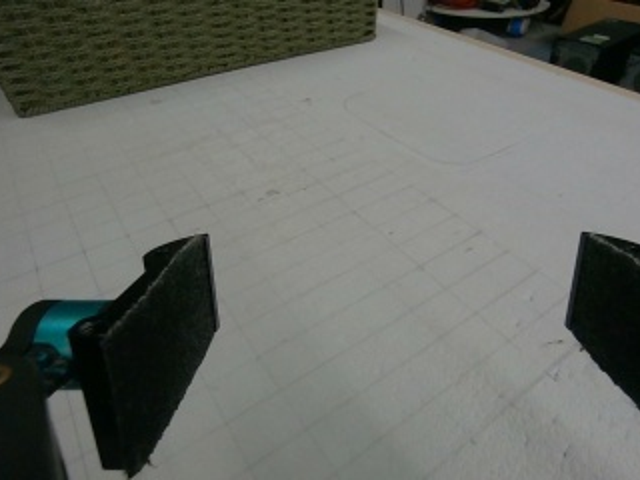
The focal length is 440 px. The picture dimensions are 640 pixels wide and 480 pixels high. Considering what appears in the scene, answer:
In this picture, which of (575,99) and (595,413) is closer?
(595,413)

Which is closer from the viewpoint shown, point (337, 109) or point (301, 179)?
point (301, 179)

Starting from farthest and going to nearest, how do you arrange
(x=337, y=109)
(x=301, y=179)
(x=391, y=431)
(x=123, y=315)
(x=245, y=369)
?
(x=337, y=109), (x=301, y=179), (x=245, y=369), (x=391, y=431), (x=123, y=315)

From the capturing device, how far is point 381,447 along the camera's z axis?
15.9cm

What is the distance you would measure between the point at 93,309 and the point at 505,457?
14.7 centimetres

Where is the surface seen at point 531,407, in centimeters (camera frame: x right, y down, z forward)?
(8.4, 6.6, 16.7)

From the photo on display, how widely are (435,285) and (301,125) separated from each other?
0.195 metres

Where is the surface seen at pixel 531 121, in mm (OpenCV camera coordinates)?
(175, -99, 350)

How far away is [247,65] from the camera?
0.455m

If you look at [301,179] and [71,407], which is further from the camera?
[301,179]

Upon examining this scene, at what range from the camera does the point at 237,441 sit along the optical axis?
0.163 metres

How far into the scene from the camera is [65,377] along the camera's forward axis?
69mm

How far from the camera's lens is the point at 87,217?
0.272 m

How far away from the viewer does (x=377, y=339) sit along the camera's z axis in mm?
195

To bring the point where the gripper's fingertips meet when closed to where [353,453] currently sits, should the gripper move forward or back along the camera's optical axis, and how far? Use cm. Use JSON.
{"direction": "forward", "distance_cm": 4.6}

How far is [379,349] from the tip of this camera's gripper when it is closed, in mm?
90

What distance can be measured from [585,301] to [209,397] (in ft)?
0.469

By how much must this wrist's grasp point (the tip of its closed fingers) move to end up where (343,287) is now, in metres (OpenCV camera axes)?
(-0.004, 0.017, 0.107)

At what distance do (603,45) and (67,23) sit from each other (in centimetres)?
154.5

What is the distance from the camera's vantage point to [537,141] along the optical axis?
32.3 cm

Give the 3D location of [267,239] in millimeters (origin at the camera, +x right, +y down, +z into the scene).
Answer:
(-30, -1, 250)

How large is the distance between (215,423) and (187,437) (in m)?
0.011

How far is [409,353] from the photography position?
0.188 meters

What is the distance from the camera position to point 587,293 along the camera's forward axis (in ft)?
0.300

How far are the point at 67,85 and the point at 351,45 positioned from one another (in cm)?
29.5

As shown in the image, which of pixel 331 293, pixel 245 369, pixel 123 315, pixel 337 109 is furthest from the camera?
pixel 337 109

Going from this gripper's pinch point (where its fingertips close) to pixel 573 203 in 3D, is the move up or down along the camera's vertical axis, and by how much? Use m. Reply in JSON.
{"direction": "up", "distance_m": 0.030}
